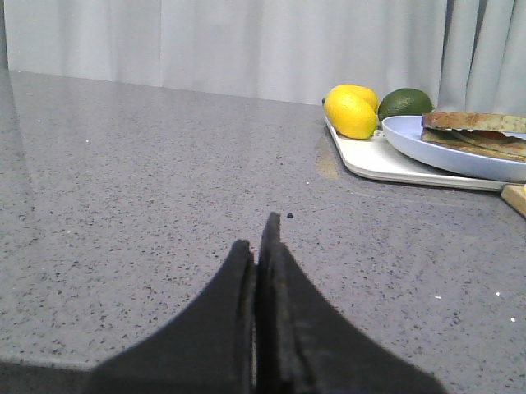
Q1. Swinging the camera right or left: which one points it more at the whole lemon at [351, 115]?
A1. right

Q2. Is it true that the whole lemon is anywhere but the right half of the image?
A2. no

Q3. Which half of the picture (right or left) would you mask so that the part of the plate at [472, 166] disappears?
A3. right

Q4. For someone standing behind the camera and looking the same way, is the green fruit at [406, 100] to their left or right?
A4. right

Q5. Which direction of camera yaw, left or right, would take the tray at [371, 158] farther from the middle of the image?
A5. left

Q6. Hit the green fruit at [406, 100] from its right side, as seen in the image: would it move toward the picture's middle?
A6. yes

